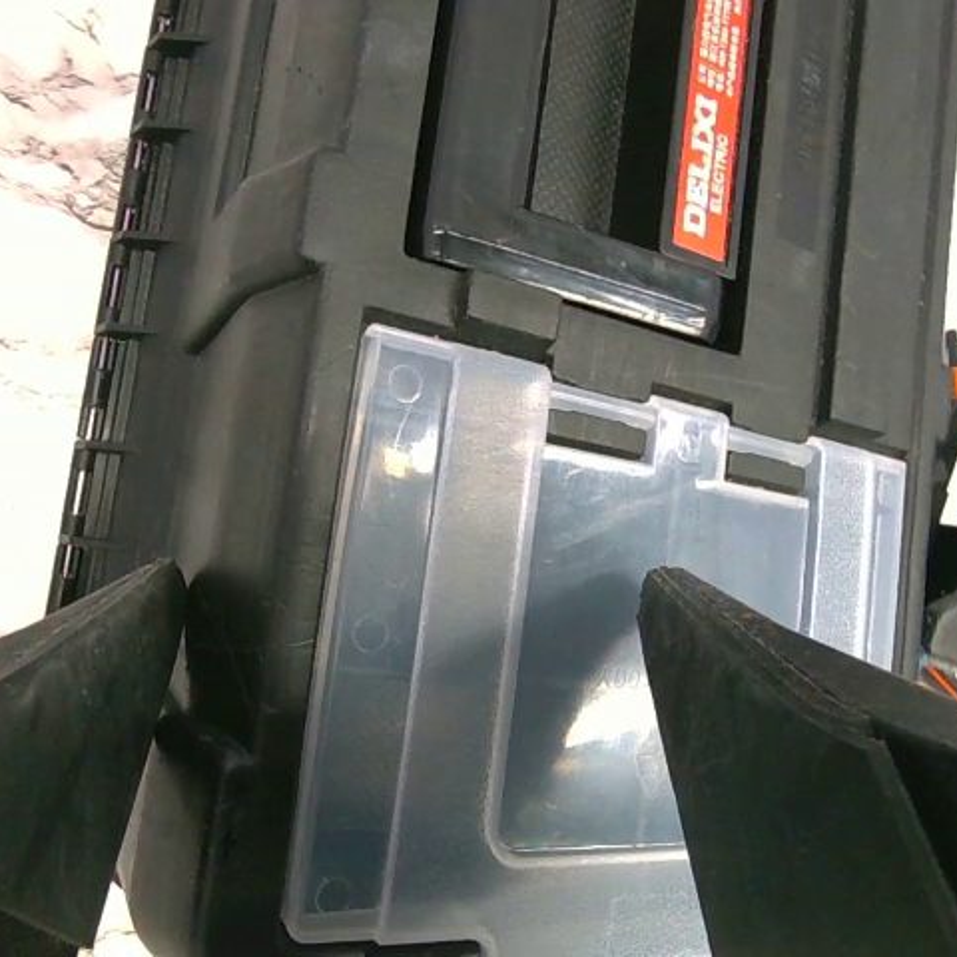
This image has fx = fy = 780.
the red plate at <714, 120> axial distance ahead of gripper:
9 cm.
gripper lateral delta to the red plate at <714, 120>:
6 cm to the right.
